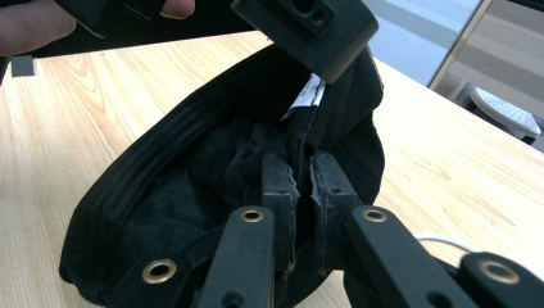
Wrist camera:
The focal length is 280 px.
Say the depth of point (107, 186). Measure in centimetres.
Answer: 16.5 centimetres.
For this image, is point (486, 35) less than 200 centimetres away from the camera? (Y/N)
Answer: Y.
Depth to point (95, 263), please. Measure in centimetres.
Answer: 16.4 centimetres.
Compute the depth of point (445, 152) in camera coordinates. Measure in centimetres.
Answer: 35.2 centimetres.
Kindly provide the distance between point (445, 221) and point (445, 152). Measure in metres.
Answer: 0.119 metres.
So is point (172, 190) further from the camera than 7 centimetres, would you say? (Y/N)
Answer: Y.
